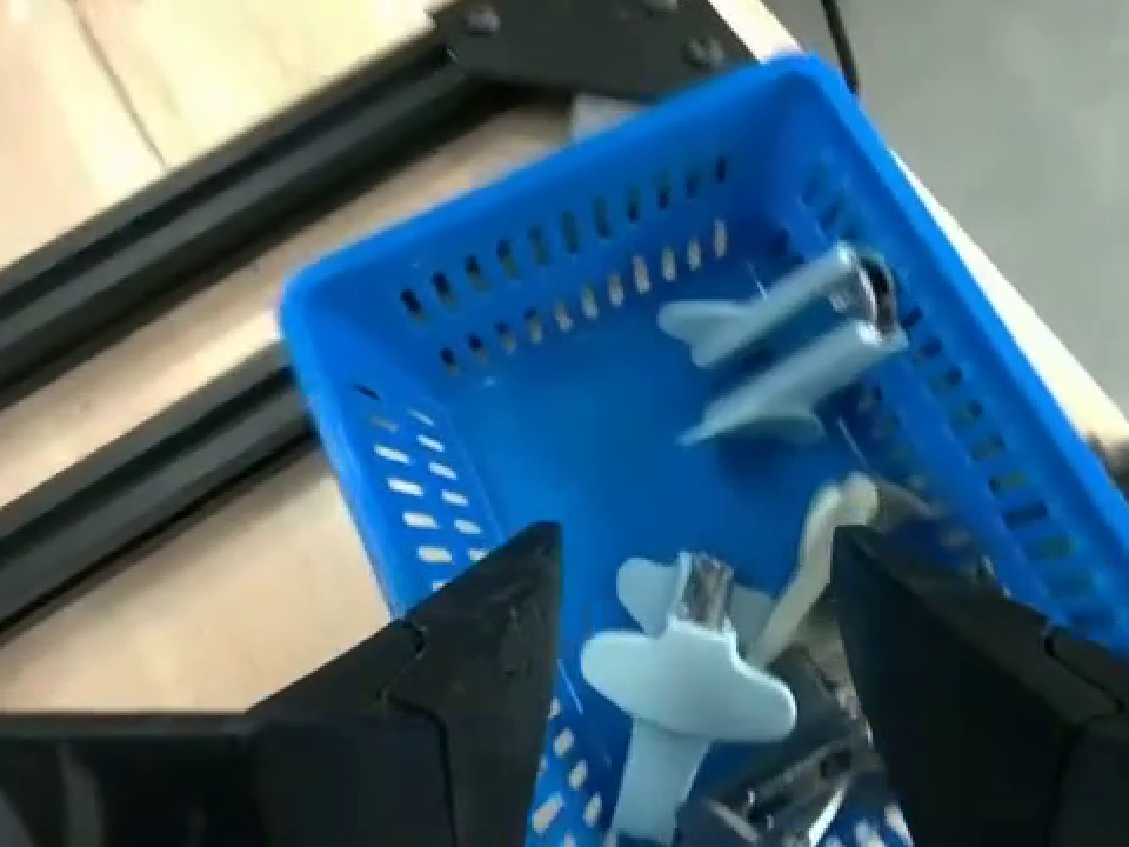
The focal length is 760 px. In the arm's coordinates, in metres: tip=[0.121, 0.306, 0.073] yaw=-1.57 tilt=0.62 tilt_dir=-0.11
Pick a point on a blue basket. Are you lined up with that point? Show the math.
Blue basket: pixel (415, 281)
Going straight down, the gripper lands at: (653, 590)
Offset right in the picture ≈ -0.050 m
Offset up in the picture ≈ 0.057 m
Picture right, in the arm's axes = (cos(yaw), sin(yaw)) = (cos(-1.57), sin(-1.57)) = (0.001, -1.000)
Picture up, in the arm's axes = (-sin(yaw), cos(yaw)) = (1.000, 0.001)
Move = offset right × picture right + offset up × picture up = -0.050 × (0.001, -1.000) + 0.057 × (1.000, 0.001) = (0.057, 0.050) m
New position = tip + move = (0.121, 0.306) + (0.057, 0.050) = (0.178, 0.356) m
Length of the move = √(0.057² + 0.050²) = 0.076 m
Lined up (within 0.02 m)? 0.076 ≥ 0.02, so no
